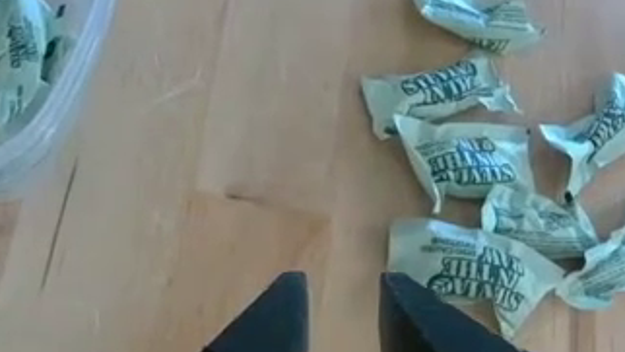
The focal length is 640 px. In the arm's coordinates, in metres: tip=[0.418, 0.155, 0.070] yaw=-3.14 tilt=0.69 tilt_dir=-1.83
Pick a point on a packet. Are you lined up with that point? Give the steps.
Packet: at (470, 263)
Spot straight below the gripper: (275, 346)
Gap right in the picture ≈ 0.057 m
Gap up in the picture ≈ 0.025 m
Picture right, in the arm's axes = (cos(yaw), sin(yaw)) = (cos(-3.14), sin(-3.14)) = (-1.000, -0.002)
Picture up, in the arm's axes = (-sin(yaw), cos(yaw)) = (0.002, -1.000)
Move = gap right * picture right + gap up * picture up = 0.057 * (-1.000, -0.002) + 0.025 * (0.002, -1.000) = (-0.057, -0.025) m
Goal = tip + move = (0.418, 0.155) + (-0.057, -0.025) = (0.361, 0.130) m
Length of the move = sqrt((-0.057)^2 + (-0.025)^2) = 0.062 m
Lined up (within 0.02 m)? 0.062 >= 0.02, so no
